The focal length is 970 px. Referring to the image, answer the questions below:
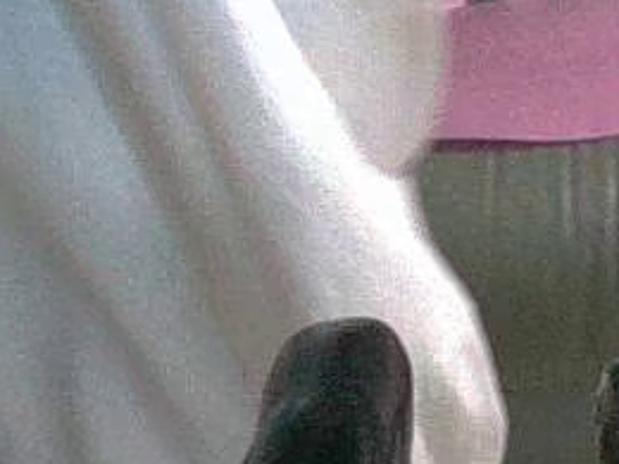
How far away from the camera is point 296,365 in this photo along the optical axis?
0.090 m

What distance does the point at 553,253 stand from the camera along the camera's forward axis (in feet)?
2.237

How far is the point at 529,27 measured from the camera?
0.912m

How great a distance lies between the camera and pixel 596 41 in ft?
2.810

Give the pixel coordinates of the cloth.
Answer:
[101, 224]

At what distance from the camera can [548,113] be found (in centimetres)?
76.1

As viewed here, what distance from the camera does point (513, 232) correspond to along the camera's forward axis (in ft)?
2.267

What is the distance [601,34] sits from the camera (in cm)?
86.4

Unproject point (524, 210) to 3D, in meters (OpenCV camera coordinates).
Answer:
(0.158, -0.016, 0.695)

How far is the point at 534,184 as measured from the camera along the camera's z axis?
704mm
